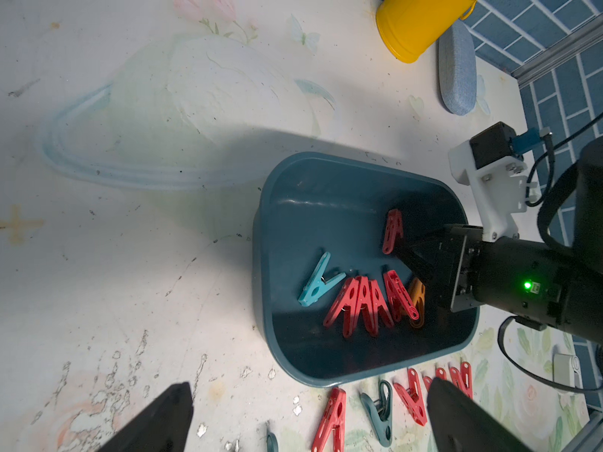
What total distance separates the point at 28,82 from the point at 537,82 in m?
0.898

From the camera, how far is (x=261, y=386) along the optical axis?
0.702 feet

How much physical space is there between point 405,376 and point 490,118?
0.497m

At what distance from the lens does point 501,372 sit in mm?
370

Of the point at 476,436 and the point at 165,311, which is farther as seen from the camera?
the point at 165,311

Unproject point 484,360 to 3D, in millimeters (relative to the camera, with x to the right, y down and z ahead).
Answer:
(270, 186, 354)

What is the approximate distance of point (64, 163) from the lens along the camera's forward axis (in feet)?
0.619

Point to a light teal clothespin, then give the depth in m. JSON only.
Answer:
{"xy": [318, 282], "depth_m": 0.241}

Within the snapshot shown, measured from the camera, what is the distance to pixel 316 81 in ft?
1.012

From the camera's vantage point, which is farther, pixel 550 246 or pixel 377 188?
pixel 377 188

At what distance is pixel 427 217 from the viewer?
30.0 cm

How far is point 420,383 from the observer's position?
0.952 feet

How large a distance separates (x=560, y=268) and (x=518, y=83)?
64.3 cm

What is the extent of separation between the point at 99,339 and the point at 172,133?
0.518ft

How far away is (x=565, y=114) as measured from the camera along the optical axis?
56.1cm

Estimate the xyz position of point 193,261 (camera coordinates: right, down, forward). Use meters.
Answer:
(-0.088, 0.028, 0.211)

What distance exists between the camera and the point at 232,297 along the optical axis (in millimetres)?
219

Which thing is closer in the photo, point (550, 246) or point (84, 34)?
point (550, 246)

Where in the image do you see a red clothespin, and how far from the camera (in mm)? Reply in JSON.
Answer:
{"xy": [392, 231], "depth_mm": 291}
